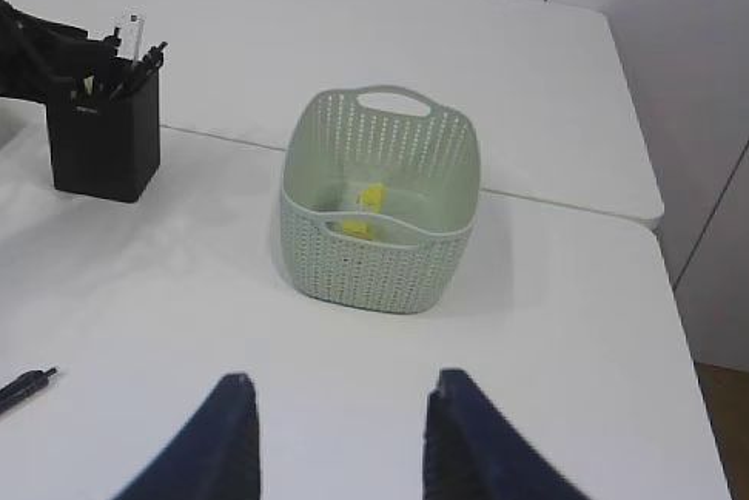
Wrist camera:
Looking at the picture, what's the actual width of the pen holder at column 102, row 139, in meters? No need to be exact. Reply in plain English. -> The width of the pen holder at column 102, row 139 is 0.09 m.
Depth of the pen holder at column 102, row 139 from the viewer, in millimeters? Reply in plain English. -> The range from the camera to the pen holder at column 102, row 139 is 637 mm.
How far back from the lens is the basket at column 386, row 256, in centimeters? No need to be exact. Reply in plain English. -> The distance from the camera to the basket at column 386, row 256 is 55 cm.
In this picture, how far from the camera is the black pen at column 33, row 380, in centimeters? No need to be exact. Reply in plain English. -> Relative to the camera, the black pen at column 33, row 380 sits at a depth of 50 cm.
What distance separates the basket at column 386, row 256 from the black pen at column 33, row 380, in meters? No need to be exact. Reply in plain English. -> The distance separating the basket at column 386, row 256 and the black pen at column 33, row 380 is roughly 0.25 m.
